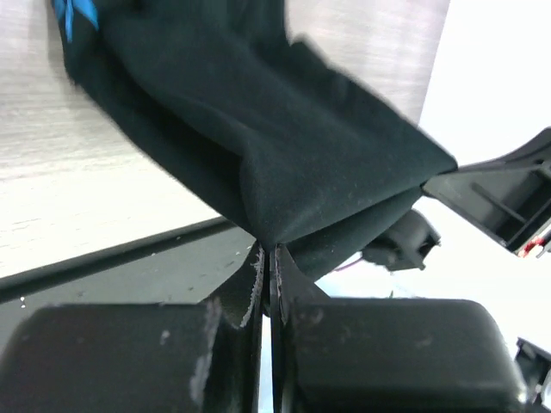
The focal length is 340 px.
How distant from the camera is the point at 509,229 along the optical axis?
0.850 ft

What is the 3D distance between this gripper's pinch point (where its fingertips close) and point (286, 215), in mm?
21

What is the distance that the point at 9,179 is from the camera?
0.228m

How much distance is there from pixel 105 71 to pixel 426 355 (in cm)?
26.2

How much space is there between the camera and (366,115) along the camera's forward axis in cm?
26.9

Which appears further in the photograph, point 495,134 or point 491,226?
point 495,134

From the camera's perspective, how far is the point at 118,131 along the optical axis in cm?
26.9

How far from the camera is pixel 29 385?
29mm

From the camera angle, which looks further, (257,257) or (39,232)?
(39,232)

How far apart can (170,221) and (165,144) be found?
0.130 metres

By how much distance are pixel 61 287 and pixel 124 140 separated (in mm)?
133

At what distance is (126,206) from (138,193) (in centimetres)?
1.6

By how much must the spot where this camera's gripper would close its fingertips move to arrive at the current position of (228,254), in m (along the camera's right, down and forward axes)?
(-0.054, 0.037, 0.256)

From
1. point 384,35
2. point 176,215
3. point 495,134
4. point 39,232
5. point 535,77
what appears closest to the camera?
point 39,232

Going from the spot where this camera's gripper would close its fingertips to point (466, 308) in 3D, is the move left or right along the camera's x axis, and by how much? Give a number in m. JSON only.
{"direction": "right", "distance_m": 0.023}

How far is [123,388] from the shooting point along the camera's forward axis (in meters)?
0.029

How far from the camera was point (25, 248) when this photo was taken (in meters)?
0.250

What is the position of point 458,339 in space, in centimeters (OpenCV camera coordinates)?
(1.8, 1.3, 3.2)

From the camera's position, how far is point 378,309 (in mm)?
34

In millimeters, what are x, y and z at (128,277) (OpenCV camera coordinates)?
(-140, 66, 319)

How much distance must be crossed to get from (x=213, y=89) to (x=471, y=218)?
0.726 ft

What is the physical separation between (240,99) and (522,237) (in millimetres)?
232

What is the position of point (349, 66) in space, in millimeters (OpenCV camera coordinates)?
(97, -190, 450)

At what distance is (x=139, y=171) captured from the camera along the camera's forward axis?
293mm

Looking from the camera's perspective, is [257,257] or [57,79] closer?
[257,257]

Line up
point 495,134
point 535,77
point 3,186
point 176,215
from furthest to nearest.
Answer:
point 495,134 → point 535,77 → point 176,215 → point 3,186

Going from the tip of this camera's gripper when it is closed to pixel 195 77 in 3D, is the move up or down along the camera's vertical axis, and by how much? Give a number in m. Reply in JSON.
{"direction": "up", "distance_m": 0.112}
